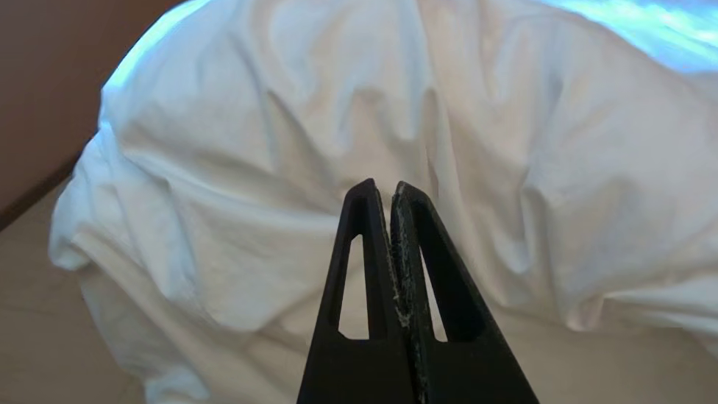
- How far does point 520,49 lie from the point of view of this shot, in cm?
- In this image, the depth of point 520,49 is roughly 33.0 cm.
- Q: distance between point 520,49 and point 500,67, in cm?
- The estimated distance from point 500,67 to point 520,49 is 2.0 cm.
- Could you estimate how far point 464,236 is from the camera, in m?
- Point 464,236 sits 0.330 m from the camera.
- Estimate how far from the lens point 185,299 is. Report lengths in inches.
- Point 185,299 appears at a camera distance of 15.5 in.
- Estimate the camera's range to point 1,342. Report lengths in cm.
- In camera coordinates, point 1,342 has a depth of 95.1 cm.
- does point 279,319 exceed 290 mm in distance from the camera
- yes
